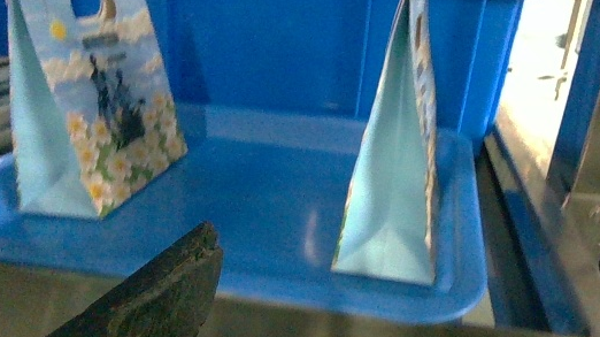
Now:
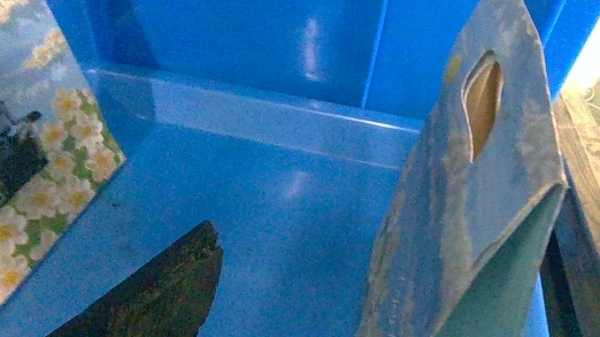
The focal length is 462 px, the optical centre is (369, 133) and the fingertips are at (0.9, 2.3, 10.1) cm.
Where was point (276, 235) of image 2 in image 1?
[294, 187]
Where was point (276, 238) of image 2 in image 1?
[294, 189]
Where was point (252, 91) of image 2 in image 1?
[279, 112]
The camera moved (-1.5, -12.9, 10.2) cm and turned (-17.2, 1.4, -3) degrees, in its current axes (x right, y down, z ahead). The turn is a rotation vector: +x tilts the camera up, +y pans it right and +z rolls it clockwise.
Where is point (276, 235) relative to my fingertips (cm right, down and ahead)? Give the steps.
Match in image 1: (294, 187)
Lens distortion: small
Corrected for the turn = (294, 187) rotated by (17.2, -1.4, 3) degrees = (282, 43)
Disparity in y = 43 − 235 = -192 px
Pixels from centre = 43 − 133 = -90 px
Depth = (focal length × move down − pixels from centre × move ahead) / disparity = (462 × (-12.9) − (-90) × 10.2) / (-192) = (-5959.8 − (-918)) / (-192) = -5041.8 / (-192) = 26.3 cm
Right of the camera = (x − centre x) × depth / focal length = (276 − 369) × 26.3 / 462 = -5.3 cm
Down from the camera = (y − centre y) × depth / focal length = (235 − 133) × 26.3 / 462 = 5.8 cm
From the fingertips = (right, down, depth) − fingertips = (-5.3, 5.8, 26.3) − (0.9, 2.3, 10.1) = (-6.2, 3.5, 16.2) cm
Between the fingers? no
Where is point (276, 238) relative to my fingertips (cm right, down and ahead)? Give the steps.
Match in image 1: (294, 189)
Lens distortion: small
Corrected for the turn = (294, 189) rotated by (17.2, -1.4, 3) degrees = (282, 45)
Disparity in y = 45 − 238 = -193 px
Pixels from centre = 45 − 133 = -88 px
Depth = (focal length × move down − pixels from centre × move ahead) / disparity = (462 × (-12.9) − (-88) × 10.2) / (-193) = (-5959.8 − (-897.6)) / (-193) = -5062.2 / (-193) = 26.2 cm
Right of the camera = (x − centre x) × depth / focal length = (276 − 369) × 26.2 / 462 = -5.3 cm
Down from the camera = (y − centre y) × depth / focal length = (238 − 133) × 26.2 / 462 = 6.0 cm
From the fingertips = (right, down, depth) − fingertips = (-5.3, 6.0, 26.2) − (0.9, 2.3, 10.1) = (-6.2, 3.7, 16.1) cm
Between the fingers? no
